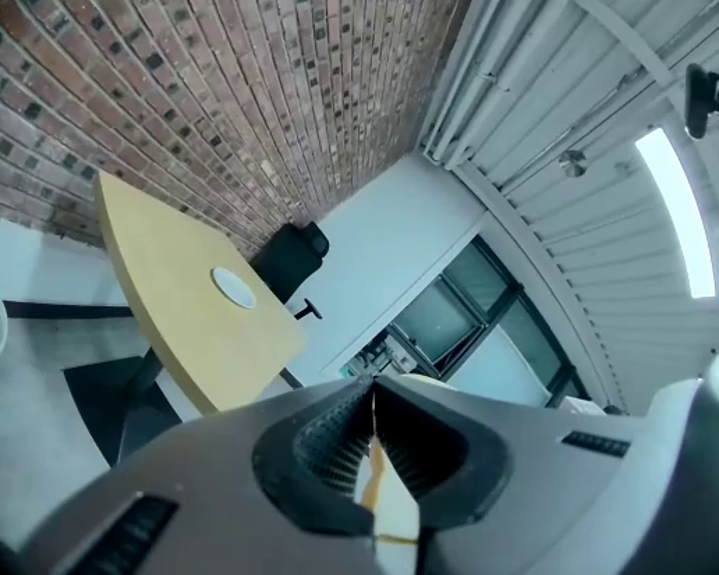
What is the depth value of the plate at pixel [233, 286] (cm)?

57.1 centimetres

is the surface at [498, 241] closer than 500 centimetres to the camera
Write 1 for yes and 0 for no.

1

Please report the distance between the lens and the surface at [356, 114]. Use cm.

101.6 centimetres

